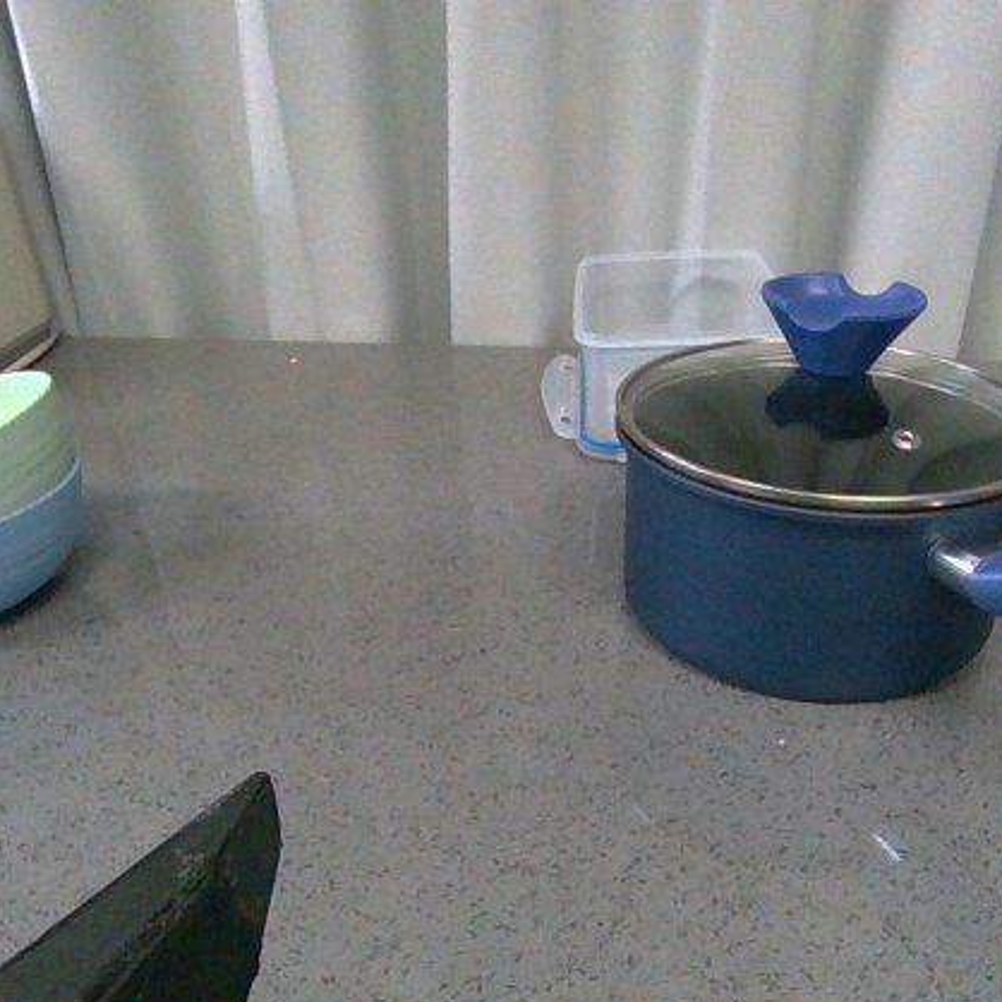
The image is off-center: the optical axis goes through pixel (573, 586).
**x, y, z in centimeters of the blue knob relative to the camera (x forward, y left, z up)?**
(33.9, -9.4, 9.2)

